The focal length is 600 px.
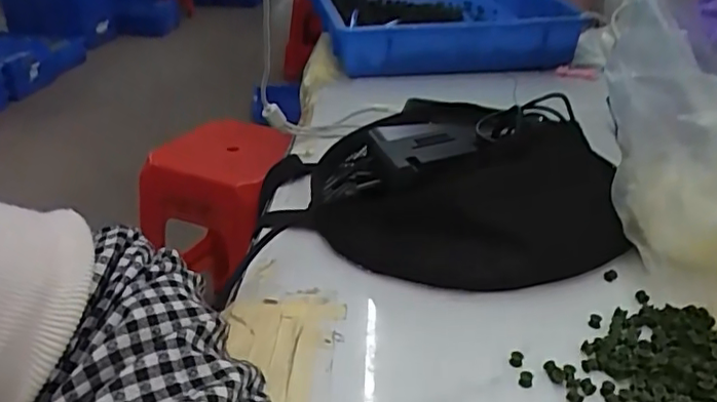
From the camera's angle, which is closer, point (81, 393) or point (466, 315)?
point (81, 393)

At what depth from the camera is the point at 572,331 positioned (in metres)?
0.38

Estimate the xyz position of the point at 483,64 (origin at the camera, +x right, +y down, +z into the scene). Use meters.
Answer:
(0.170, -0.187, 0.820)

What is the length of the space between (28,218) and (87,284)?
3.9cm

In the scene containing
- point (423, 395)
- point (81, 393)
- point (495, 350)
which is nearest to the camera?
point (81, 393)

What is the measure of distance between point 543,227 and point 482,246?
0.04 metres

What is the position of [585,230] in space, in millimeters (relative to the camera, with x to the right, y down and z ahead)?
(155, 20, 413)

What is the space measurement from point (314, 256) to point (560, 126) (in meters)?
0.22

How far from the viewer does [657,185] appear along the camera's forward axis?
39.1 centimetres

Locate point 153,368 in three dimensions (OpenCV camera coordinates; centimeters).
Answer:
(-8.1, 6.7, 23.9)

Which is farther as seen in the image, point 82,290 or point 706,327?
point 706,327

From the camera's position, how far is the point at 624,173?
404 mm

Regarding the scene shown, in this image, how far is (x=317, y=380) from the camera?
33.9 centimetres

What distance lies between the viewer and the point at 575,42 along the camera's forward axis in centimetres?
88.0

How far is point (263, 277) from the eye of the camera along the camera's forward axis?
1.388 ft

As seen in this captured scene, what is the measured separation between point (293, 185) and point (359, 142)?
71 millimetres

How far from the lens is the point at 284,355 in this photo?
355mm

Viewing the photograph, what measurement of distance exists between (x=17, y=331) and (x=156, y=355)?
5.5 cm

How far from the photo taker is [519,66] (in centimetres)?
86.8

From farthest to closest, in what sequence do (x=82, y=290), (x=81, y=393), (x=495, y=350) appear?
(x=495, y=350) > (x=82, y=290) > (x=81, y=393)

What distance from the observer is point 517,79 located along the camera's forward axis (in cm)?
75.9

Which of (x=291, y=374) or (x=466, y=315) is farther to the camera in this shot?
(x=466, y=315)

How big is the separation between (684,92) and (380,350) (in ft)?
0.79
